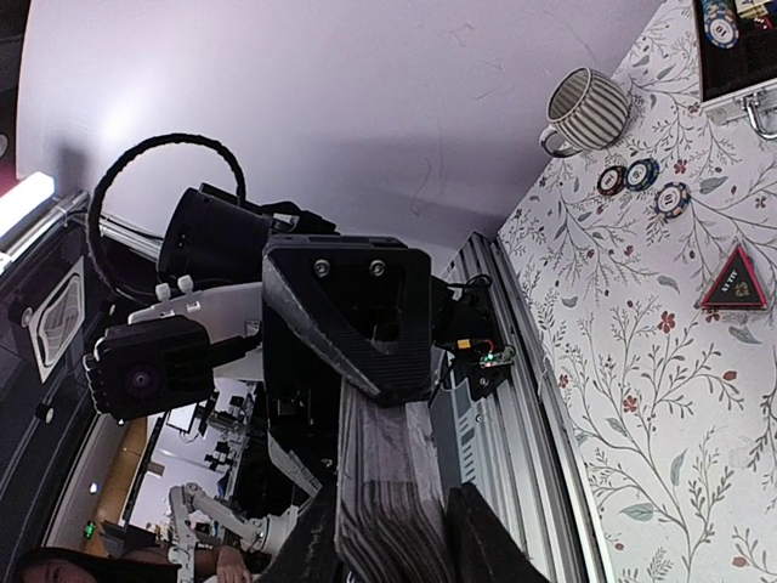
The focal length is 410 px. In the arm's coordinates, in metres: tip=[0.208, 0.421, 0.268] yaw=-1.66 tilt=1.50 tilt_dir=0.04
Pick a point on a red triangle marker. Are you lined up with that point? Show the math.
Red triangle marker: at (731, 283)
Spot straight below the gripper: (748, 529)
Gap right in the image ≈ 0.092 m (measured in the arm's xy plane; from this camera angle, the point appears left of the landing spot)
Gap up in the image ≈ 0.156 m
Image right, in the arm's axes = (cos(yaw), sin(yaw)) = (cos(-1.66), sin(-1.66)) = (-0.089, -0.996)
Image up, in the arm's axes = (-sin(yaw), cos(yaw)) = (0.996, -0.089)
Move = gap right × image right + gap up × image up = 0.092 × (-0.089, -0.996) + 0.156 × (0.996, -0.089) = (0.147, -0.106) m
Goal = tip + move = (0.208, 0.421) + (0.147, -0.106) = (0.355, 0.315) m
Length of the move = √(0.147² + (-0.106)²) = 0.181 m
Lined up (within 0.02 m)? 0.181 ≥ 0.02, so no
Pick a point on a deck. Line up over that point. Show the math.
Deck: at (389, 487)
Spot straight below the gripper: (748, 529)
Gap right in the image ≈ 0.015 m (measured in the arm's xy plane; from this camera angle, the point appears left of the landing spot)
Gap up in the image ≈ -0.006 m (measured in the arm's xy plane; from this camera angle, the point appears above the landing spot)
Image right, in the arm's axes = (cos(yaw), sin(yaw)) = (cos(-1.66), sin(-1.66)) = (-0.089, -0.996)
Image up, in the arm's axes = (-sin(yaw), cos(yaw)) = (0.996, -0.089)
Move = gap right × image right + gap up × image up = 0.015 × (-0.089, -0.996) + (-0.006) × (0.996, -0.089) = (-0.007, -0.014) m
Goal = tip + move = (0.208, 0.421) + (-0.007, -0.014) = (0.201, 0.407) m
Length of the move = √((-0.007)² + (-0.014)²) = 0.016 m
Lined up already (within 0.02 m)? 0.016 < 0.02, so yes
